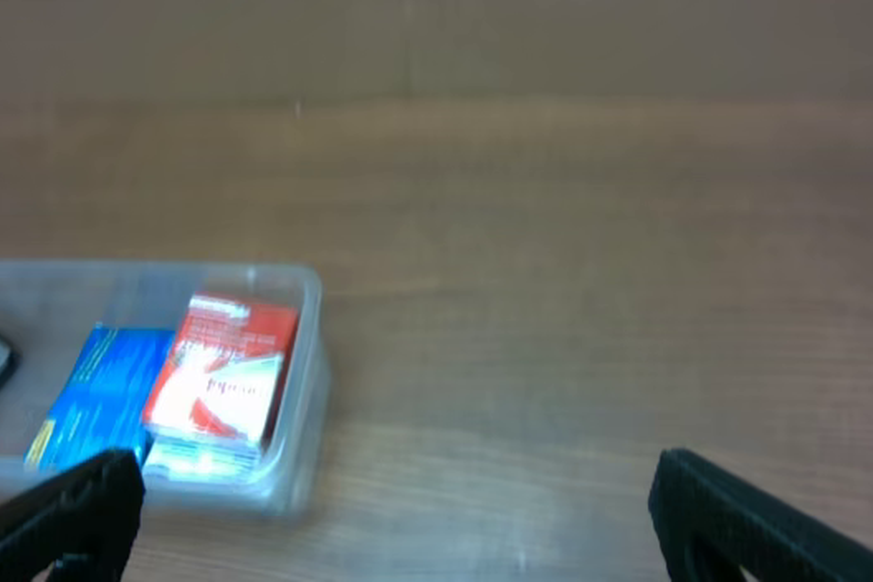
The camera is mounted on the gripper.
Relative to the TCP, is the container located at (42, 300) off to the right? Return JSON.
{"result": false}
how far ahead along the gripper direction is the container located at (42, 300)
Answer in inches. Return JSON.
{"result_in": 10.7}
